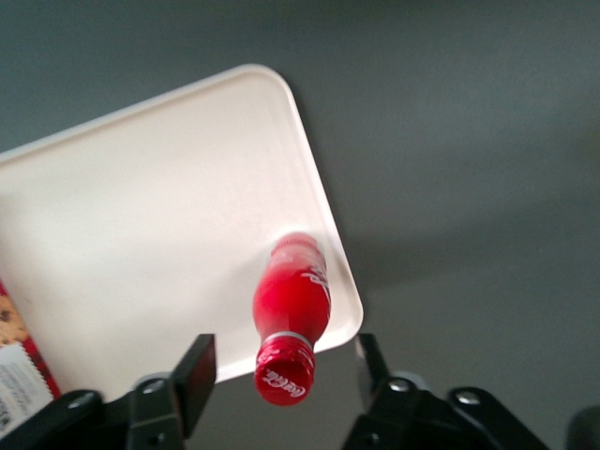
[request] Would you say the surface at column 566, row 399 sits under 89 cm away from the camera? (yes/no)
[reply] yes
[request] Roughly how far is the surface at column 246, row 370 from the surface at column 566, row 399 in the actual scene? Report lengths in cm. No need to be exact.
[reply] 33 cm
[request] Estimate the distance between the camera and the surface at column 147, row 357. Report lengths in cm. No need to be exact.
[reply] 35 cm
